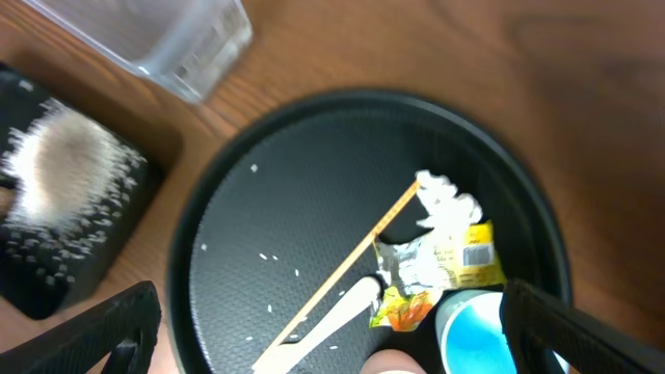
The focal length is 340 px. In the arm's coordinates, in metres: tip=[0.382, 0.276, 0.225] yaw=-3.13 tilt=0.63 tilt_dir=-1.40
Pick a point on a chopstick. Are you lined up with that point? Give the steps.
Chopstick: at (409, 192)
Going straight down, the gripper lands at: (357, 268)
Offset right in the picture ≈ 0.051 m
Offset up in the picture ≈ 0.071 m
Picture right, in the arm's axes = (cos(yaw), sin(yaw)) = (cos(-3.13), sin(-3.13)) = (-1.000, -0.012)
Picture up, in the arm's axes = (-sin(yaw), cos(yaw)) = (0.012, -1.000)
Move = offset right × picture right + offset up × picture up = 0.051 × (-1.000, -0.012) + 0.071 × (0.012, -1.000) = (-0.050, -0.072) m
New position = tip + move = (0.382, 0.276) + (-0.050, -0.072) = (0.332, 0.204) m
Distance to move = √((-0.050)² + (-0.072)²) = 0.088 m
Lined up (within 0.02 m)? 0.088 ≥ 0.02, so no
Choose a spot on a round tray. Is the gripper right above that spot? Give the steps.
Round tray: at (298, 187)
Going straight down, the gripper lands at: (357, 268)
Offset right in the picture ≈ -0.058 m
Offset up in the picture ≈ 0.079 m
Picture right, in the arm's axes = (cos(yaw), sin(yaw)) = (cos(-3.13), sin(-3.13)) = (-1.000, -0.012)
Picture up, in the arm's axes = (-sin(yaw), cos(yaw)) = (0.012, -1.000)
Move = offset right × picture right + offset up × picture up = -0.058 × (-1.000, -0.012) + 0.079 × (0.012, -1.000) = (0.059, -0.078) m
New position = tip + move = (0.382, 0.276) + (0.059, -0.078) = (0.441, 0.198) m
Distance to move = √(0.059² + (-0.078)²) = 0.098 m
Lined up (within 0.02 m)? 0.098 ≥ 0.02, so no
